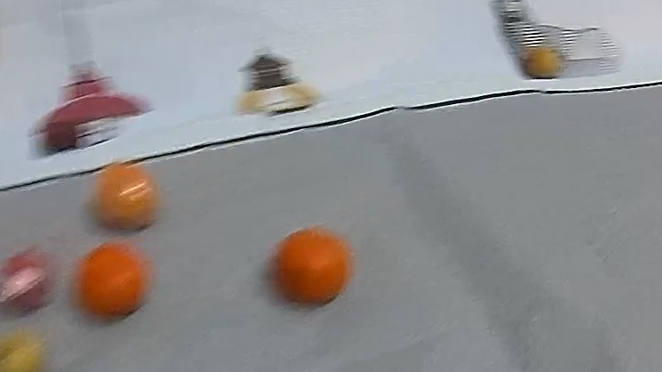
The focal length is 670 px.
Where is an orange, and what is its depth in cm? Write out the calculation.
Location: (312, 260)
Endpoints: (272, 266), (350, 266)
Apparent size = 350 − 272 = 78 px
Actual size ≈ 3.7 cm
Distance = focal length × actual size ÷ apparent size = 670 × 3.7 ÷ 78 = 31.8 cm
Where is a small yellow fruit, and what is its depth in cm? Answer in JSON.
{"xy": [20, 357], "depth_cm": 27.5}
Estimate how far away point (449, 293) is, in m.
0.315
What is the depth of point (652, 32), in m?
0.561
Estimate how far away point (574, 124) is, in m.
0.448
